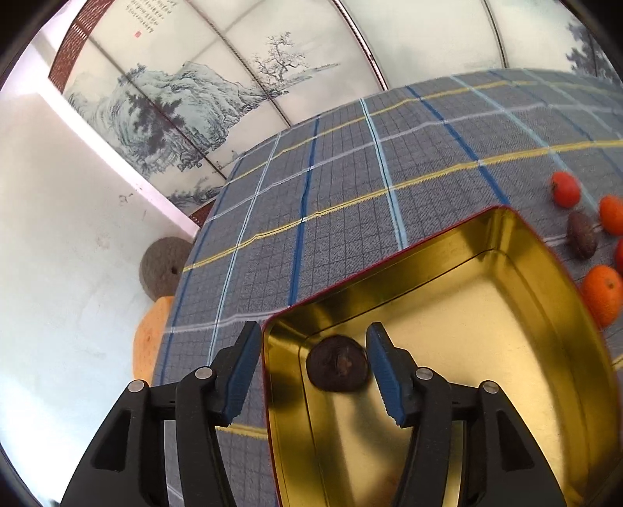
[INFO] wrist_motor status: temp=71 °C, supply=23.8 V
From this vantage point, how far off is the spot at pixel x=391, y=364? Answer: Roughly 8 cm
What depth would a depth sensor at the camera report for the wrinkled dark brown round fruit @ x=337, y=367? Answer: Roughly 13 cm
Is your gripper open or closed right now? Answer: It's open
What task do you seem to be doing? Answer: Picking up or placing a dark, round item
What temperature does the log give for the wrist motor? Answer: 71 °C
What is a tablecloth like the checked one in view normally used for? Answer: It is used to cover and protect a table.
